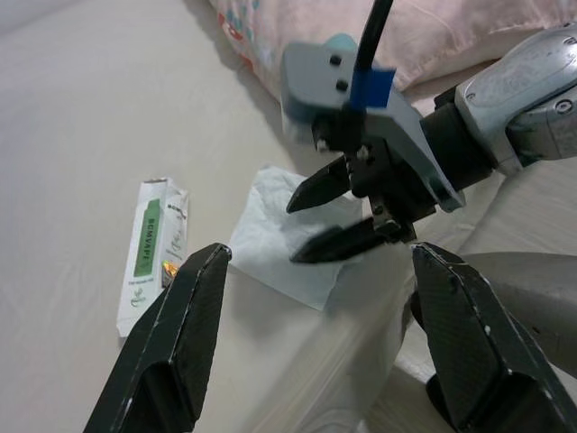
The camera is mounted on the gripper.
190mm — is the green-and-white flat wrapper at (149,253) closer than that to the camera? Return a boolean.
False

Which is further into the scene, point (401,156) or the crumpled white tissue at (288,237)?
The crumpled white tissue at (288,237)

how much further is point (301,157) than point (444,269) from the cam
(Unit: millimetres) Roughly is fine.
271mm

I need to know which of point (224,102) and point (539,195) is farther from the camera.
Point (539,195)

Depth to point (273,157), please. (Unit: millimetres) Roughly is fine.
368mm

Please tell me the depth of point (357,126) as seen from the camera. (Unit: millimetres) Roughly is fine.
167mm

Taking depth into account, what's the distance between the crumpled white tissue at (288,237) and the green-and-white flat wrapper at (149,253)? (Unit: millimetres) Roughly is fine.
114mm

